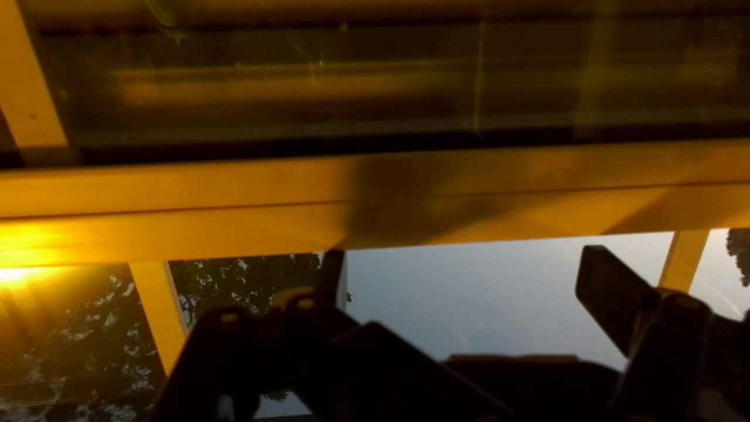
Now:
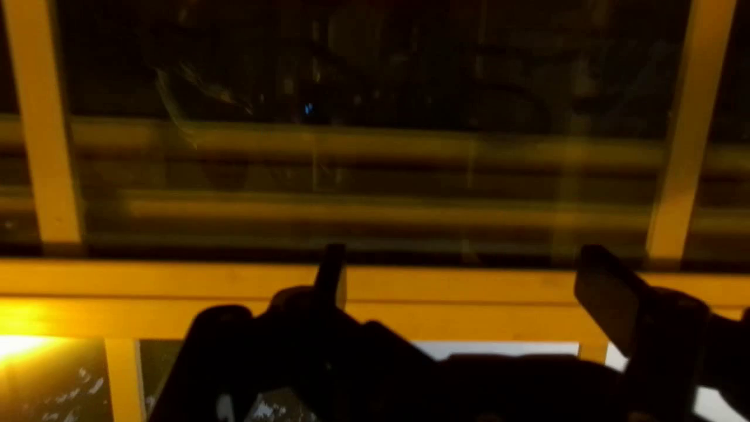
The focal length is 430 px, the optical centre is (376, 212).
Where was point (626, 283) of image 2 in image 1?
on the gripper
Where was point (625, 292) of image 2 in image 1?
on the gripper
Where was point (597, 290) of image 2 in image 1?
on the gripper
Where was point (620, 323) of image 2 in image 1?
on the gripper
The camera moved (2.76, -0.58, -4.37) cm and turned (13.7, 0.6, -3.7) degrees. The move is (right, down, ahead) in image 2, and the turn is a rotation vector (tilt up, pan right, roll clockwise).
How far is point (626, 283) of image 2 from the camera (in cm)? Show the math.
Same point in image 1: it moves with the camera, so can't triangulate
Depth ~ 12.8 cm
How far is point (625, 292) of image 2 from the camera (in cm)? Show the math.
Same point in image 1: it moves with the camera, so can't triangulate
Depth ~ 12.8 cm
